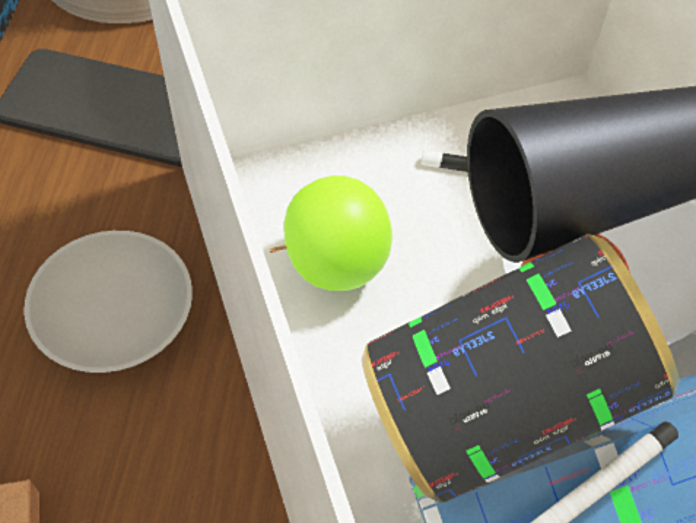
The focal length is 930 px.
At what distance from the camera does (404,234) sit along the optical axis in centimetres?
59.0

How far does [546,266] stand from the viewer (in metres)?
0.37

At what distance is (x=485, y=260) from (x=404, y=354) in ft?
0.74

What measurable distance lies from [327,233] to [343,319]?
65 millimetres

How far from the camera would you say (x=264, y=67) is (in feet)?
1.85

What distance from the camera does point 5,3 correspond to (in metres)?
1.32

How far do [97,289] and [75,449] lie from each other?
0.333 ft

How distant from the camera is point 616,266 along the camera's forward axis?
1.154 feet

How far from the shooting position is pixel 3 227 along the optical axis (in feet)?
1.93

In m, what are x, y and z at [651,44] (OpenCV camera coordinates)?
(0.189, -0.135, 0.584)

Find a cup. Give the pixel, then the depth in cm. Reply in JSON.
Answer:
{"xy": [603, 162], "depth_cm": 37.1}

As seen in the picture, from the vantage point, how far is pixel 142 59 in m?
0.68

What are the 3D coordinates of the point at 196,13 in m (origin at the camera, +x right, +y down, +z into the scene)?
(-0.084, -0.137, 0.515)

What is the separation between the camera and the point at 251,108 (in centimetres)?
58.9

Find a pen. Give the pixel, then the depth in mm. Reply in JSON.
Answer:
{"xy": [585, 494], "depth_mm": 376}

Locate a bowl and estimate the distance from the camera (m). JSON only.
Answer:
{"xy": [108, 301], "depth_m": 0.556}

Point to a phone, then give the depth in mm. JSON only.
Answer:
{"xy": [92, 105], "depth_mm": 638}

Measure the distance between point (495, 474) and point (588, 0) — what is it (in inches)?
14.35
